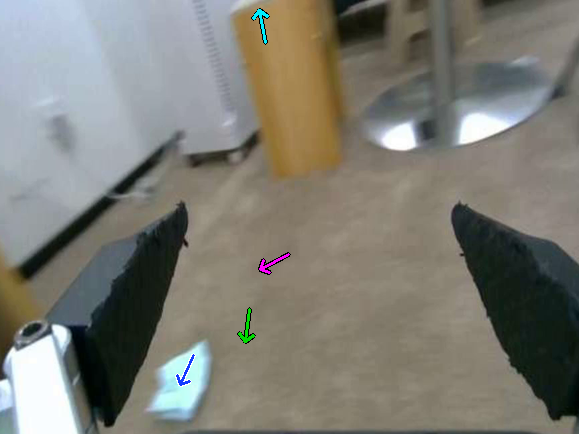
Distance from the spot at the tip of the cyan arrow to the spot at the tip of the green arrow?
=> 65.4 centimeters.
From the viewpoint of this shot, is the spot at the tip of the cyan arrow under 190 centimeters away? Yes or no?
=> Yes.
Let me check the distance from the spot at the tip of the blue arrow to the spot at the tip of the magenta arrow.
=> 26.8 centimeters.
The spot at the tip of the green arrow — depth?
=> 65.4 centimeters.
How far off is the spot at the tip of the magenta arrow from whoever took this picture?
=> 79.4 centimeters.
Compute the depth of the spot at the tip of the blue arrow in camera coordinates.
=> 60.6 centimeters.
